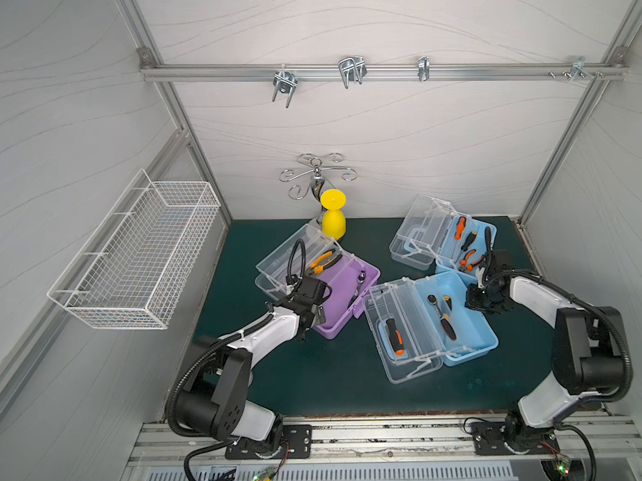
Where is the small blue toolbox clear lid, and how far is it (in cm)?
(421, 240), 103.8 cm
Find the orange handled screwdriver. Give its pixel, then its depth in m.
(462, 223), 1.106 m
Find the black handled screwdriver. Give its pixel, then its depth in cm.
(470, 239), 116.0 cm
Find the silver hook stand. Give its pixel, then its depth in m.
(313, 179), 0.965 m
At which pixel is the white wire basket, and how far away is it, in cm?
(146, 247), 73.2 cm
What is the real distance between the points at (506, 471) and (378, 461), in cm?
29.7
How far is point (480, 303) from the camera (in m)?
0.851
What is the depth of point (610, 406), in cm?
85.5
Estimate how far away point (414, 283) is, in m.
0.953
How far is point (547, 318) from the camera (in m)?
0.574
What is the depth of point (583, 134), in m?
0.956
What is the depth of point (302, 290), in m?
0.733
